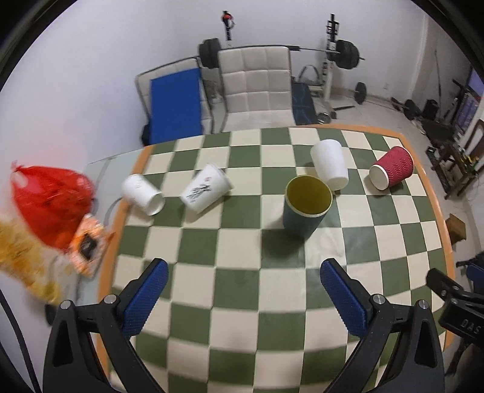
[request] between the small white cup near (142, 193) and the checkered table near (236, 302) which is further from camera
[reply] The small white cup.
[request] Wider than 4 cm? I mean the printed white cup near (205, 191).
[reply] Yes.
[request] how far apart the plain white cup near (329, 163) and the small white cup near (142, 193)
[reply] 38.9 cm.
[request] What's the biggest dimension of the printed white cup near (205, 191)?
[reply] 9.5 cm.
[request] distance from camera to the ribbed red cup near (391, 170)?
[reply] 30.5 cm.
